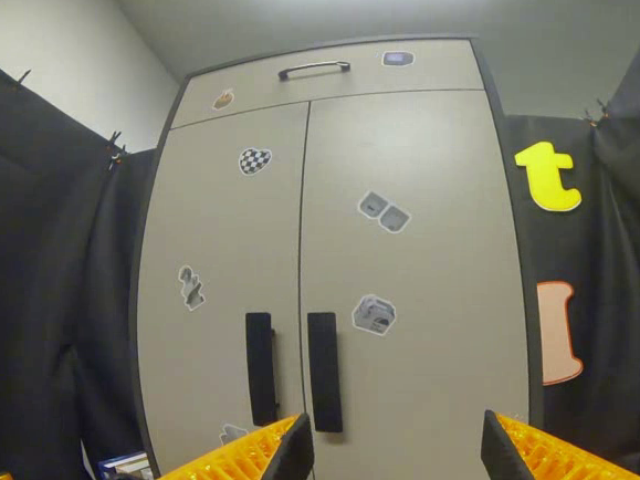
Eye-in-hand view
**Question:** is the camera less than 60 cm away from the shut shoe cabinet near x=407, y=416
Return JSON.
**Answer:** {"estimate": true}

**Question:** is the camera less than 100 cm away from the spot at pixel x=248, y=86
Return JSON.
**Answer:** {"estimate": true}

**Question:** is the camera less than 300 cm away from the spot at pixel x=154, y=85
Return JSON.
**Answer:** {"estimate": true}

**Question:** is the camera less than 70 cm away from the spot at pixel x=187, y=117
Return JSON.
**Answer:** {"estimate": true}

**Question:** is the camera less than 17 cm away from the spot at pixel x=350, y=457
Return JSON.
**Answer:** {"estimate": false}

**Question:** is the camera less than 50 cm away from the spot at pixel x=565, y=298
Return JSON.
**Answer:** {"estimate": false}

